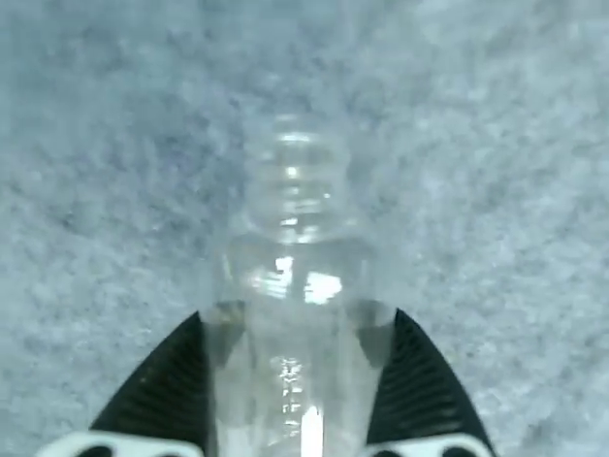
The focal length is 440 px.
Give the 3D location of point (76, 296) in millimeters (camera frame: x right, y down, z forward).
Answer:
(-69, 20, 134)

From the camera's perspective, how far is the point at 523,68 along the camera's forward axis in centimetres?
8.8

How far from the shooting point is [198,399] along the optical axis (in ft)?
0.287

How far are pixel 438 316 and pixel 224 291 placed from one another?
5.9cm

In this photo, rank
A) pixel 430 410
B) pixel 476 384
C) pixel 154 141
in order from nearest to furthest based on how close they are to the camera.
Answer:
pixel 430 410
pixel 154 141
pixel 476 384

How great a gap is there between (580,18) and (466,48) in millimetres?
21

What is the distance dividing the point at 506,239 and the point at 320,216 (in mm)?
47

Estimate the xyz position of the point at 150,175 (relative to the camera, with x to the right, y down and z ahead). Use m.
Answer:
(-0.038, -0.013, 0.110)

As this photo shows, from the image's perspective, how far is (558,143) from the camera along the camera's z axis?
3.71 inches

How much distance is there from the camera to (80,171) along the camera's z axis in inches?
4.42

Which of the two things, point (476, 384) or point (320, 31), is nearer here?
point (320, 31)

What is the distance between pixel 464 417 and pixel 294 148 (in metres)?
0.066

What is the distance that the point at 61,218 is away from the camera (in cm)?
12.0

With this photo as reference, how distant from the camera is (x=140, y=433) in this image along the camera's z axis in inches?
3.00

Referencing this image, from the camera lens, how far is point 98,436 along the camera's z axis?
2.82 inches

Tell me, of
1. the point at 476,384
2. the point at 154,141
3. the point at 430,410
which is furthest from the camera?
the point at 476,384

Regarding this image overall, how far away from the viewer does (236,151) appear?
10.5 centimetres

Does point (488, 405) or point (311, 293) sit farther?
point (488, 405)

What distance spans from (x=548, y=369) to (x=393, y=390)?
0.204ft

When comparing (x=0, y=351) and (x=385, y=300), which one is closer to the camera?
(x=385, y=300)

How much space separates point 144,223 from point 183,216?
1.1 cm

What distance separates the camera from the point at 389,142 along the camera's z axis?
0.325 ft

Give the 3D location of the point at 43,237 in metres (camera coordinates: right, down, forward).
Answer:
(-0.073, 0.002, 0.124)
